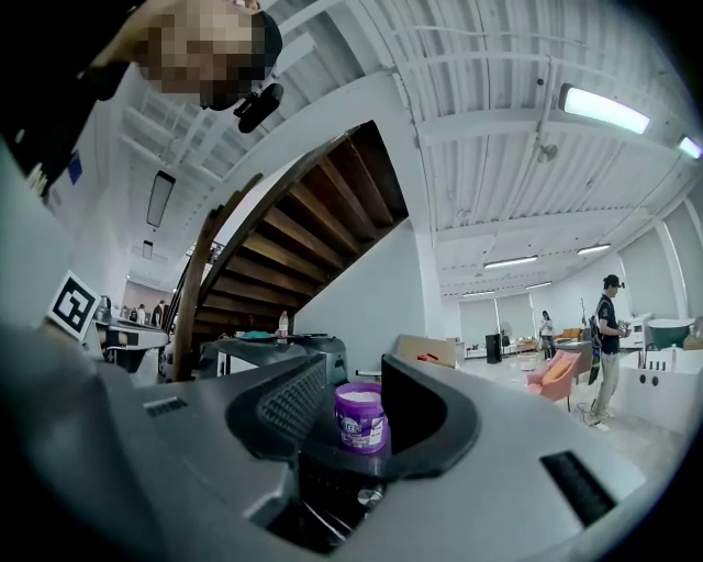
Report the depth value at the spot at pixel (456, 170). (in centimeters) 132.2 cm from the camera.
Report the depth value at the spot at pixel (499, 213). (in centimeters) 178.9 cm from the camera.
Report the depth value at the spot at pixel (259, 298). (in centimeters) 167.7 cm from the camera.
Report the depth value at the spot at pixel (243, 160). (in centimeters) 99.8 cm from the camera.
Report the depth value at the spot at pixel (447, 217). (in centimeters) 202.4 cm from the camera.
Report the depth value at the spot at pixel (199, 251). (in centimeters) 131.5 cm from the camera.
